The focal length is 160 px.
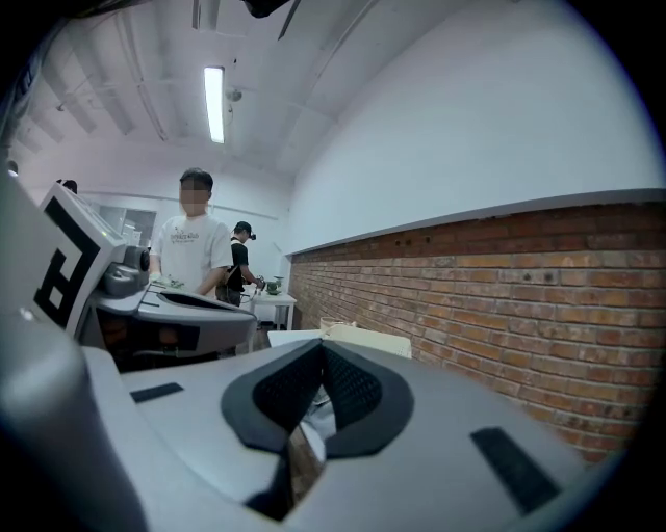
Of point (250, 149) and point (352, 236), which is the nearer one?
point (352, 236)

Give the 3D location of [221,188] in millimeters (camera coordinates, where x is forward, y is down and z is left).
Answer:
(2416, -1432, 1908)

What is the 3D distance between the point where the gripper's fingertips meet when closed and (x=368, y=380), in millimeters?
50

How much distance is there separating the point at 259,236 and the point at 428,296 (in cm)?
282.0

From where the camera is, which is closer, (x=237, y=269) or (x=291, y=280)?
(x=237, y=269)

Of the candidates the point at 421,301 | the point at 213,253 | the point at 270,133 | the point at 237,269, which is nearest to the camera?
the point at 421,301

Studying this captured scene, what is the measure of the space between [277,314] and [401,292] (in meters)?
2.440

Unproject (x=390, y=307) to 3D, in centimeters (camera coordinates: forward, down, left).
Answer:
(87.5, 24.5, -39.3)

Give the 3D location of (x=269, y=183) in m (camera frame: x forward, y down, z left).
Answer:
(2.818, -1.648, 1.107)

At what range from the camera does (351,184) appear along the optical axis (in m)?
1.153

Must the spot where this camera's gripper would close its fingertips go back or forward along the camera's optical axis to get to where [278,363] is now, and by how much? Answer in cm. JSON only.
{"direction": "back", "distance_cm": 3.1}

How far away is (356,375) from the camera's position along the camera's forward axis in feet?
0.243

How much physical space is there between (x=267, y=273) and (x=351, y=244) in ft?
6.720

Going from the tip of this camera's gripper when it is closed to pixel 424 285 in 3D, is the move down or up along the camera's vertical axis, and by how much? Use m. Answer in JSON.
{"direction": "down", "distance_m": 0.045}

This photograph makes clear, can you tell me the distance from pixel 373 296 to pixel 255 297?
4.990 feet

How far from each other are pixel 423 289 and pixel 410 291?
7.5cm

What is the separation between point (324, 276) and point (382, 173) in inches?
45.02

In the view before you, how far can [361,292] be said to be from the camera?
3.698 feet

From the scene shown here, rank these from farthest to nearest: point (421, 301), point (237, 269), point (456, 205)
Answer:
point (237, 269)
point (421, 301)
point (456, 205)

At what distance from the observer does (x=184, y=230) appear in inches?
30.57

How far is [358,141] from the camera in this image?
3.611 feet

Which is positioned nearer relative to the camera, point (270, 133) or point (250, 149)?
point (270, 133)

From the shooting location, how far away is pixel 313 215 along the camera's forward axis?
1.779 meters

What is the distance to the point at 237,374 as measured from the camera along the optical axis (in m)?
0.060

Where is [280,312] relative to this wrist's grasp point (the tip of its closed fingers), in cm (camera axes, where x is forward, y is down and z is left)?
(256.5, 77.3, 77.8)

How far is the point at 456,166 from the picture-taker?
0.459 meters

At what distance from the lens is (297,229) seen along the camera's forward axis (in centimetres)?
234.6
